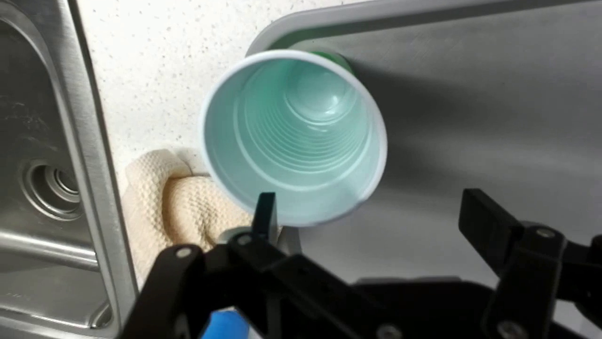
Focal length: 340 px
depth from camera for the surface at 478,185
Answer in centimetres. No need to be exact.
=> approx. 29 centimetres
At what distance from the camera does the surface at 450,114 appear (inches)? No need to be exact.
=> approx. 10 inches
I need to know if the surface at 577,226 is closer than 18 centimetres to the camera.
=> no
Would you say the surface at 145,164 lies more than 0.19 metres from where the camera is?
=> yes
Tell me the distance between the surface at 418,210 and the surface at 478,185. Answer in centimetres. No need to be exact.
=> approx. 5 centimetres
